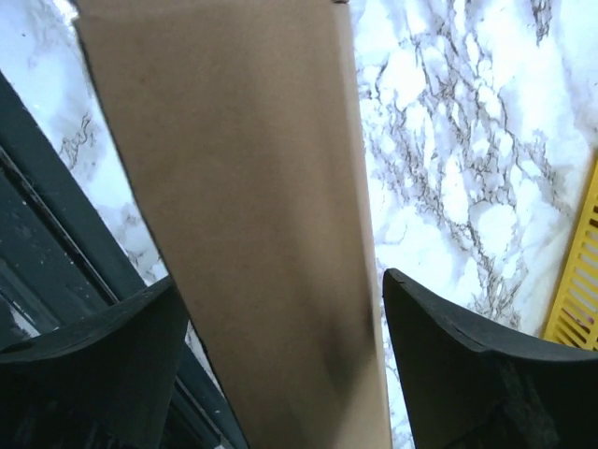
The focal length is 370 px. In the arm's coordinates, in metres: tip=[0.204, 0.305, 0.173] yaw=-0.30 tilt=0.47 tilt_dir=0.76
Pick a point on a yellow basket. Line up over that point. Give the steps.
Yellow basket: pixel (572, 326)
Spot straight below the gripper: (243, 164)
Offset right in the image ≈ 0.356 m
Offset up in the image ≈ -0.210 m
Image right, in the arm's axes = (cos(yaw), sin(yaw)) = (cos(-0.30), sin(-0.30)) = (0.955, -0.296)
Image up, in the arm's axes = (-sin(yaw), cos(yaw)) = (0.296, 0.955)
Move = offset right * image right + offset up * image up = 0.356 * (0.955, -0.296) + (-0.210) * (0.296, 0.955) = (0.278, -0.306) m
New position = tip + move = (0.204, 0.305) + (0.278, -0.306) = (0.482, -0.001) m
Length of the move = sqrt(0.278^2 + (-0.306)^2) = 0.413 m
Lined up already (within 0.02 m)? 0.413 >= 0.02, so no
